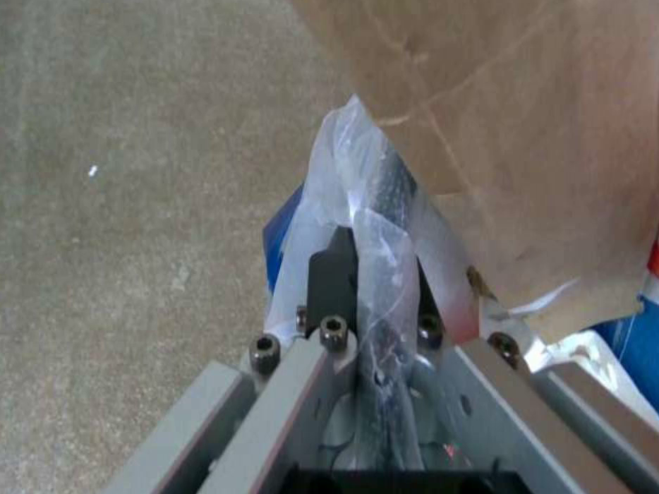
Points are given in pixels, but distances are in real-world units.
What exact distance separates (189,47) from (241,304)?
33.0cm

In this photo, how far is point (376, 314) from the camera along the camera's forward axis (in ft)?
0.344

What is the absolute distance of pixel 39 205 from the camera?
41.0 cm

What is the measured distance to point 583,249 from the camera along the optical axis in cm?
13.2

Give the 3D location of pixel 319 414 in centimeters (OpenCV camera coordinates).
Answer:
(-0.3, 3.2, 8.6)

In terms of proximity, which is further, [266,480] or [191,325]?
[191,325]

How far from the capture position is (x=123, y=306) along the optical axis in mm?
405

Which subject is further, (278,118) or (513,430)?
(278,118)

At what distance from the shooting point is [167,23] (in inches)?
21.57

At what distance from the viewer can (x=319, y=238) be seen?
0.143m

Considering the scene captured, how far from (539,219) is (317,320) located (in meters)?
0.081

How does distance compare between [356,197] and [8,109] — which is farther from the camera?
[8,109]

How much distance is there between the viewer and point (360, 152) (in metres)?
0.135

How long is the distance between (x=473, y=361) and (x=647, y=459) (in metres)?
0.032

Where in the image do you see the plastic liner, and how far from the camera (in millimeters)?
(372, 224), 118 millimeters

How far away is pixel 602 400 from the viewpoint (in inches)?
2.85

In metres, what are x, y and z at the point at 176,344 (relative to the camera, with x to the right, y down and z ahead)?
(-0.184, 0.088, 0.411)

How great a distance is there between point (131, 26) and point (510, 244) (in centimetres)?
60.6
